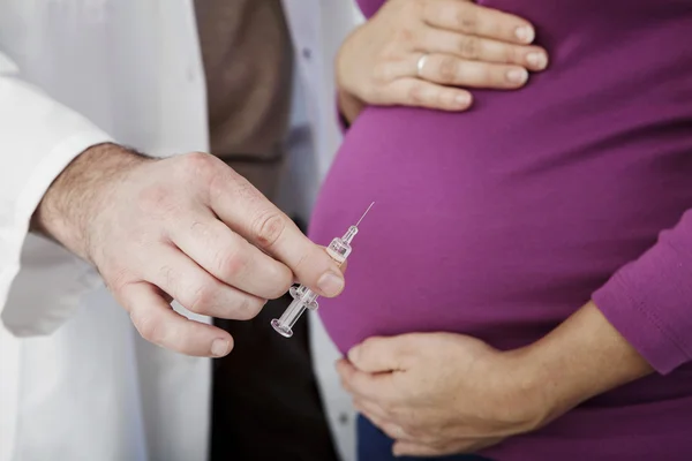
> What is the Euclidean distance between the spot at pixel <177, 206> and the syringe at pixel <308, 294> (mm)? Roughly is fine.
~82 mm
> I'd like the distance from the camera to the syringe. Give it in mm. Roughly is fine.
~595 mm
> Who is nearer to the camera, the spot at pixel <517, 304> or the spot at pixel <278, 285>?
the spot at pixel <278, 285>
> Relative to the camera, is the spot at pixel <42, 355> farther off than the spot at pixel <177, 206>?
yes
